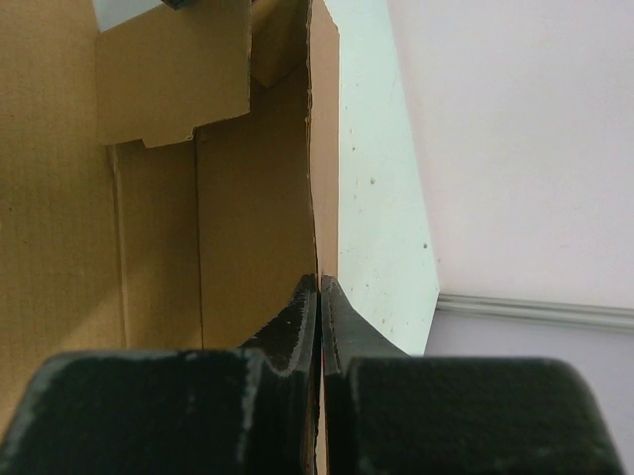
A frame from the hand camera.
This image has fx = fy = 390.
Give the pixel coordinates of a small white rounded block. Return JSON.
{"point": null}
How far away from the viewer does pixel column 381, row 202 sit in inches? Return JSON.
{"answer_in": 19.0}
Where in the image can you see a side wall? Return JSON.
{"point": [248, 198]}
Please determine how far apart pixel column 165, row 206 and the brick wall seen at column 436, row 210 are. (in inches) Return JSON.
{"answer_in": null}
